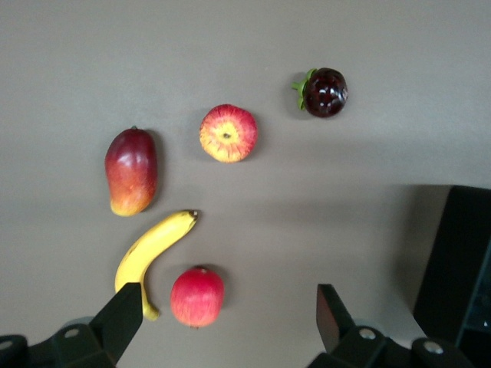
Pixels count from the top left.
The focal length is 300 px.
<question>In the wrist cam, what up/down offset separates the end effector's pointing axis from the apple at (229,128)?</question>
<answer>up: 0.116 m</answer>
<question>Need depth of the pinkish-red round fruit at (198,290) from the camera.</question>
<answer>0.402 m</answer>
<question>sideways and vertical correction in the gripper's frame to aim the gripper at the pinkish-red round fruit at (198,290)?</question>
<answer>left: 0.057 m / down: 0.099 m</answer>
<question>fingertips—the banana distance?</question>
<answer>0.268 m</answer>
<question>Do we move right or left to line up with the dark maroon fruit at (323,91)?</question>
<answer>right</answer>
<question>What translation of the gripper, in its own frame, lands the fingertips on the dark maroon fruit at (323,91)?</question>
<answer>right: 0.103 m / up: 0.162 m / forward: 0.216 m</answer>
